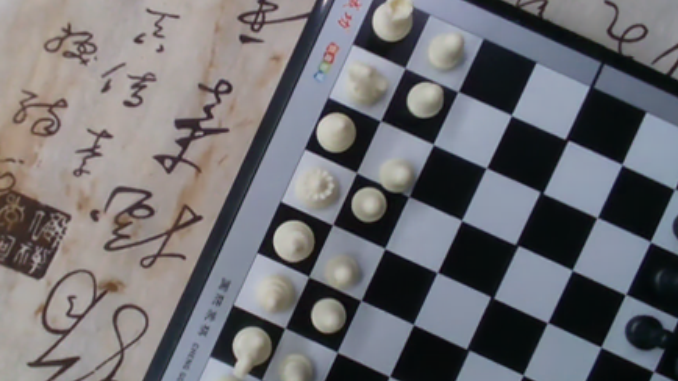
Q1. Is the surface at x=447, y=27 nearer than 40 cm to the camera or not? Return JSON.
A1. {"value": true}

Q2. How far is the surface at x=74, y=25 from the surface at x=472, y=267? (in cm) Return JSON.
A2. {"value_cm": 18.7}

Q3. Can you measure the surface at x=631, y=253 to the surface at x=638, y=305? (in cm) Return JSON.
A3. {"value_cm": 2.0}

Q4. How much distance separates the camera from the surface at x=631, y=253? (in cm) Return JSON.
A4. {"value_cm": 28.2}

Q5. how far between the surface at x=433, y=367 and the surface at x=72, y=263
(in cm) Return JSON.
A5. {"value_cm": 15.1}

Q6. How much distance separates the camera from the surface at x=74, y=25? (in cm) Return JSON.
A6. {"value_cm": 28.4}

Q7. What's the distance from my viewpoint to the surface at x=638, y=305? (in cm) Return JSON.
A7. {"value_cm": 28.2}

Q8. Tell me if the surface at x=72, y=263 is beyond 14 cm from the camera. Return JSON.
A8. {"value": true}

